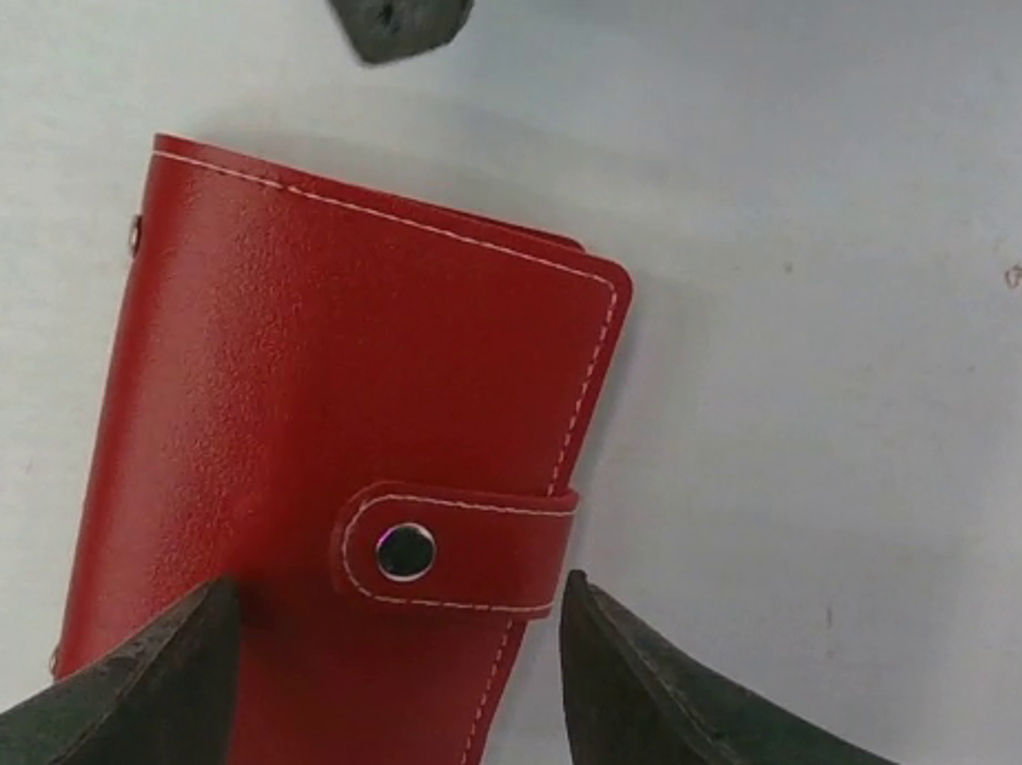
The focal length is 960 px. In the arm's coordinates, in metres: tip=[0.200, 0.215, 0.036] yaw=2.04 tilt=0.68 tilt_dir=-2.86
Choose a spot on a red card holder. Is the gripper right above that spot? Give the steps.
Red card holder: at (362, 349)
Spot straight below the gripper: (395, 597)
Gap right in the picture ≈ -0.005 m
Gap up in the picture ≈ 0.038 m
Picture right, in the arm's axes = (cos(yaw), sin(yaw)) = (cos(2.04), sin(2.04)) = (-0.452, 0.892)
Picture up, in the arm's axes = (-sin(yaw), cos(yaw)) = (-0.892, -0.452)
Move = gap right × picture right + gap up × picture up = -0.005 × (-0.452, 0.892) + 0.038 × (-0.892, -0.452) = (-0.032, -0.022) m
Target = tip + move = (0.200, 0.215) + (-0.032, -0.022) = (0.168, 0.193) m
Length of the move = √((-0.032)² + (-0.022)²) = 0.039 m
Lined up (within 0.02 m)? 0.039 ≥ 0.02, so no
